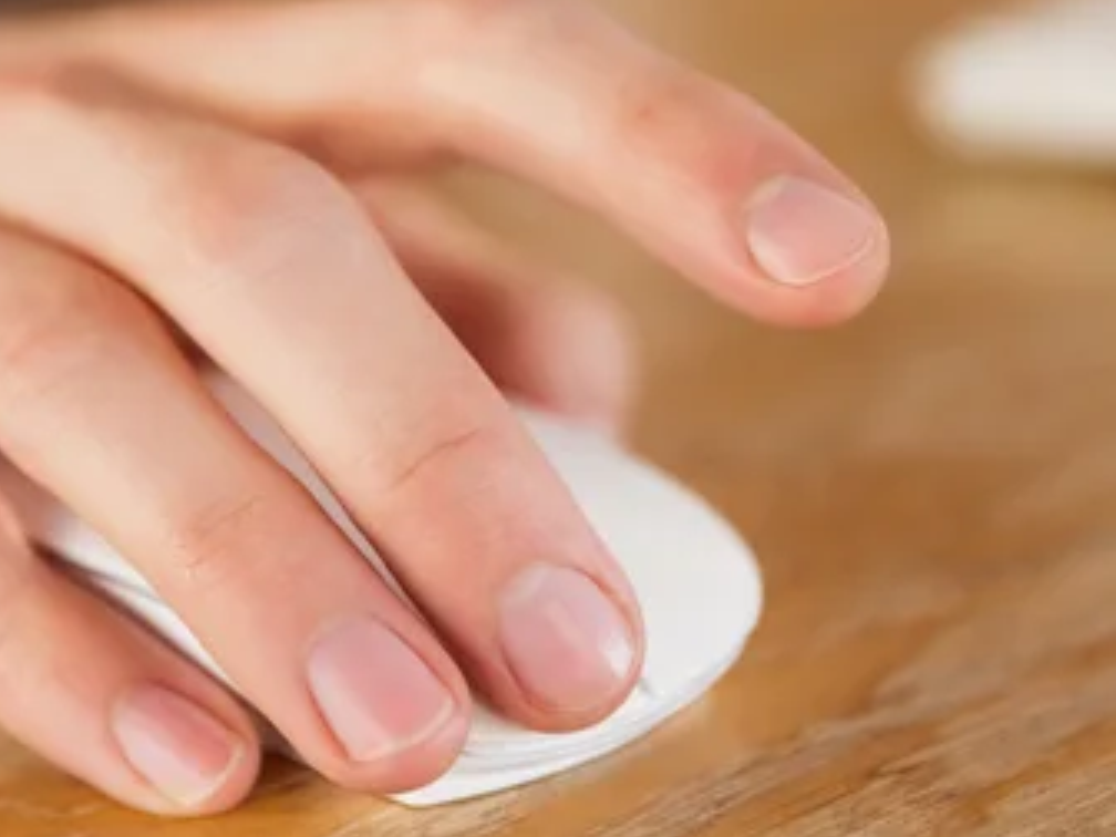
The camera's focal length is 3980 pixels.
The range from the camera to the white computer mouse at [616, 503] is 43.0cm.
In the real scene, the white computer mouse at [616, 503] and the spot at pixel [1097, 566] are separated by 6.1cm, point to point.
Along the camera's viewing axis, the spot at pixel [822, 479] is 48.0cm out.
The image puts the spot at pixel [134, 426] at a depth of 42.3cm.
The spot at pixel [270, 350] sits 42.1cm from the camera.
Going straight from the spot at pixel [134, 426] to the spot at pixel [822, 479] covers 9.9cm.
